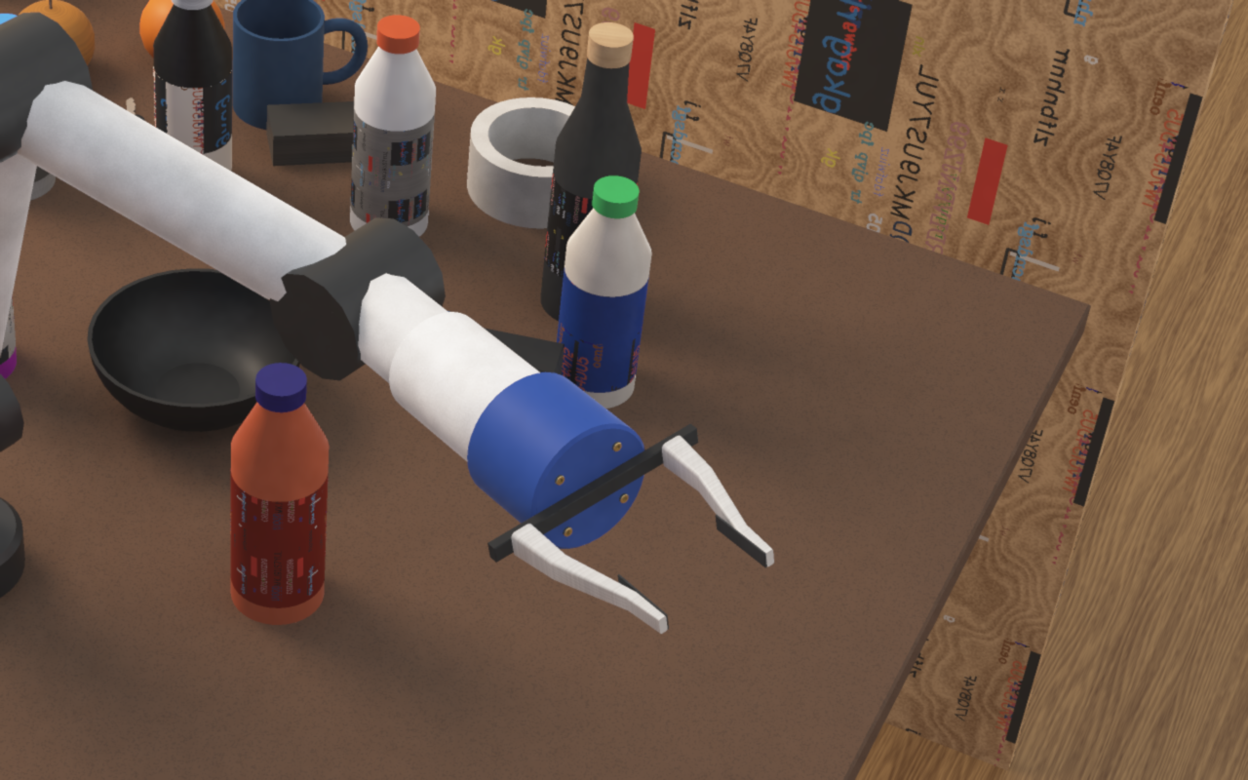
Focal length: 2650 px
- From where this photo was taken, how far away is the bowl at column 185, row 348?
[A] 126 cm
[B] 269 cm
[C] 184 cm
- C
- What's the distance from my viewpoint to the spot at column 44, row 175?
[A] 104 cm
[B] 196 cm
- B
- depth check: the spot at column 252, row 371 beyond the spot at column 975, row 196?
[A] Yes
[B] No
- B
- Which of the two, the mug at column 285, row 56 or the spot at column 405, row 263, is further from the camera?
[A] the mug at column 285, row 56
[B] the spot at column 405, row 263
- A
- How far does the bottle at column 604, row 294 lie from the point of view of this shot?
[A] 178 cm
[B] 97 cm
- A
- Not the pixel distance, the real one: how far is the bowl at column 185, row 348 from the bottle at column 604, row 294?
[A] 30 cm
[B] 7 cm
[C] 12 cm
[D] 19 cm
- A
